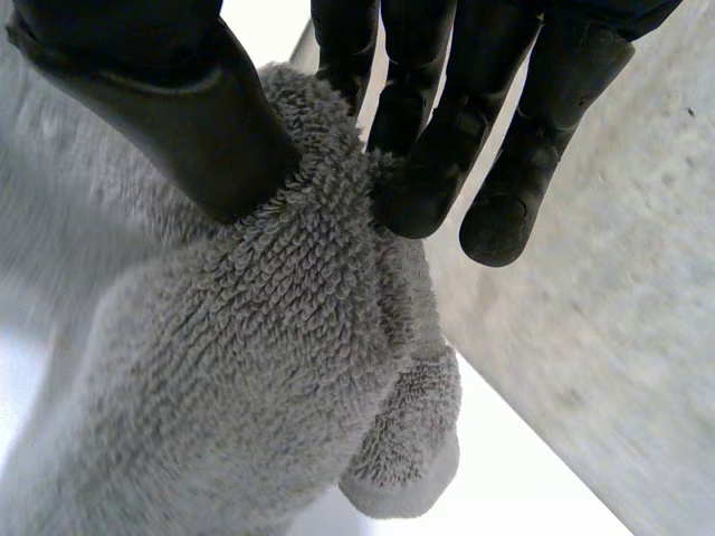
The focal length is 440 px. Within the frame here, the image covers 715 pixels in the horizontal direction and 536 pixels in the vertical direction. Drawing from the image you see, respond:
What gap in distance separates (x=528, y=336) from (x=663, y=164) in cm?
27.1

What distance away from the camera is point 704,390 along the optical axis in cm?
49.8

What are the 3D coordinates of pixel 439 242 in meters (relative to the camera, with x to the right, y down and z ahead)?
(0.137, -0.034, 0.701)

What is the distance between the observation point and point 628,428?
54.2cm

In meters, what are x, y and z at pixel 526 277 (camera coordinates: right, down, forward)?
(0.244, 0.019, 0.618)

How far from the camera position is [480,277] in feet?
2.163

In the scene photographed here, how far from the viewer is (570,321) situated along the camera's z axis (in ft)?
1.915

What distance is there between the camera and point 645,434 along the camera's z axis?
1.744ft

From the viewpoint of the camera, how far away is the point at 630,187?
54.3 cm

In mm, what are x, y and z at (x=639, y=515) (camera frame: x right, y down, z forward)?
(351, 308, 535)

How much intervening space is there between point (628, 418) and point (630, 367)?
0.206 ft

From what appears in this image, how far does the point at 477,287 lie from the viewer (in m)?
0.662

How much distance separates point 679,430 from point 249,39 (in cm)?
88.6

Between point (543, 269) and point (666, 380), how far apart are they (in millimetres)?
192

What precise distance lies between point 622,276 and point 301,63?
69.2 centimetres

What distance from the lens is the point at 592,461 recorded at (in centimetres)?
56.6

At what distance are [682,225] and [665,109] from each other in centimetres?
14.0

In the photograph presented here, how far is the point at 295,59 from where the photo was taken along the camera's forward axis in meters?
0.883
